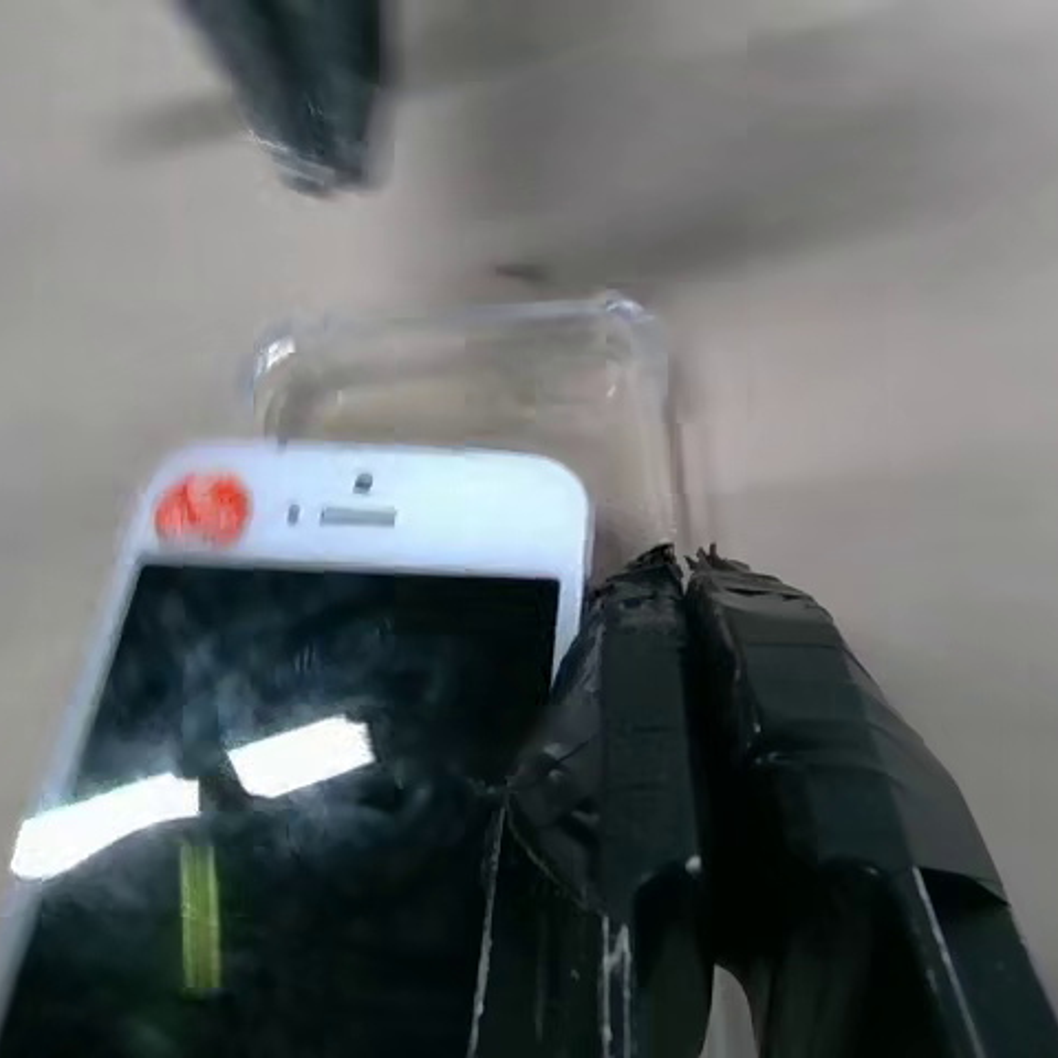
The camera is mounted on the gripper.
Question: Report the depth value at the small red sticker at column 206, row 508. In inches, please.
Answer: around 4.2 inches

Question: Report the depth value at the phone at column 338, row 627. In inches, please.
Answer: around 3.9 inches

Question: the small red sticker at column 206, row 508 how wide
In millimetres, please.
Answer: around 12 millimetres

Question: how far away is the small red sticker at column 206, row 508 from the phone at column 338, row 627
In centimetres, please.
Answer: around 2.4 centimetres

